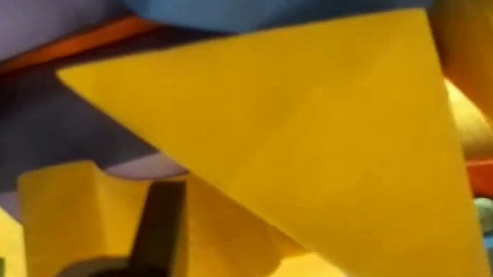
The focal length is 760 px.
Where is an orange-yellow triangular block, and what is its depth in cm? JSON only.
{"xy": [300, 112], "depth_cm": 14.0}
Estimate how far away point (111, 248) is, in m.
0.176
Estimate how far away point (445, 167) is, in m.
0.139
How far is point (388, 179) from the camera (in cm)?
13.8
